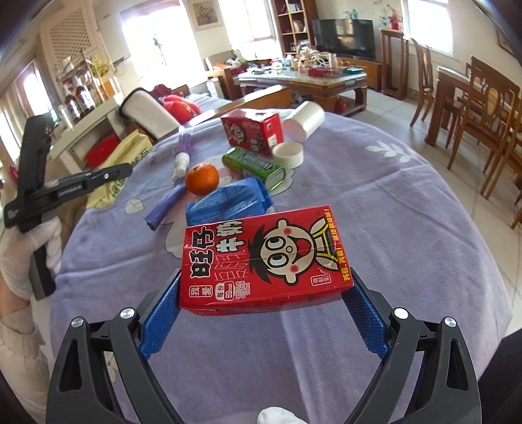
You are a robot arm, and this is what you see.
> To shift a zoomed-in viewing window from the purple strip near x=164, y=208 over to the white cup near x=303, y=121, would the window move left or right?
Right.
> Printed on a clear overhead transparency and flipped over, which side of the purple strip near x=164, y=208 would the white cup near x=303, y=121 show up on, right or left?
Left.
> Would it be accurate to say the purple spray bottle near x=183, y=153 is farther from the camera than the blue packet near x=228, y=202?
Yes.
